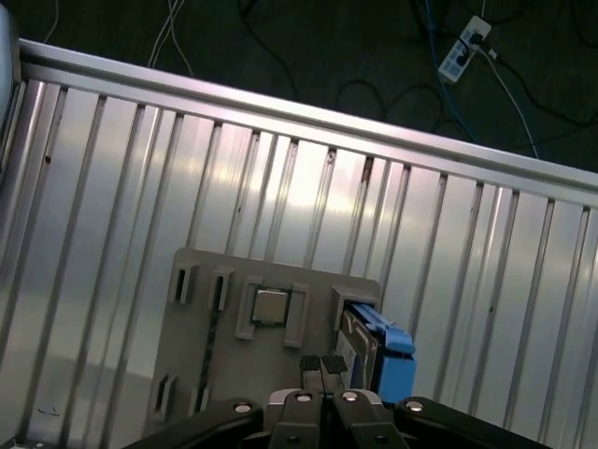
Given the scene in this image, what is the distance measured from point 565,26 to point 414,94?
1.903ft

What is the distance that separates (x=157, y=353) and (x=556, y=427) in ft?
1.38

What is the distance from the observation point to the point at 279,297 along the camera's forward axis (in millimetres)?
360

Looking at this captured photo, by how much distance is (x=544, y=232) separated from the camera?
0.39m

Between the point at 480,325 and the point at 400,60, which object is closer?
the point at 480,325

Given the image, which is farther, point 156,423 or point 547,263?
point 547,263

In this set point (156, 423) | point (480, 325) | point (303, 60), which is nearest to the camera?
point (156, 423)

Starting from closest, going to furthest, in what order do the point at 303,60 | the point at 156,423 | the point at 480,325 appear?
the point at 156,423 → the point at 480,325 → the point at 303,60

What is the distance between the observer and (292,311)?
1.184ft

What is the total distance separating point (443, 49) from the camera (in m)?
1.22

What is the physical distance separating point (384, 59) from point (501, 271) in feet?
3.38

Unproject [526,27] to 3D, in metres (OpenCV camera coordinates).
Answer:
(0.779, -0.682, 1.244)

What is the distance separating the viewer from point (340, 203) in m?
0.38

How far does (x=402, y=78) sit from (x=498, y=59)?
341mm

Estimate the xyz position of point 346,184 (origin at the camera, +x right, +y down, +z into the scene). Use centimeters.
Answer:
(5.1, -4.5, 38.3)

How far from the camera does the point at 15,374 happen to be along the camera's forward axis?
14.28 inches

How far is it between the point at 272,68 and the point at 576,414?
115.0cm

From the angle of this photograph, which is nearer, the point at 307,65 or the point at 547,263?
the point at 547,263

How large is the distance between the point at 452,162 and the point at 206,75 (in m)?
1.02

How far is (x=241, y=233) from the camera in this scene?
377 millimetres

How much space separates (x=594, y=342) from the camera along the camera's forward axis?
0.39 meters

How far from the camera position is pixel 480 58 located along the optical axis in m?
1.24

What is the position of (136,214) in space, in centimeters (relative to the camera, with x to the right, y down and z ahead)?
(-16.2, -1.4, 37.4)
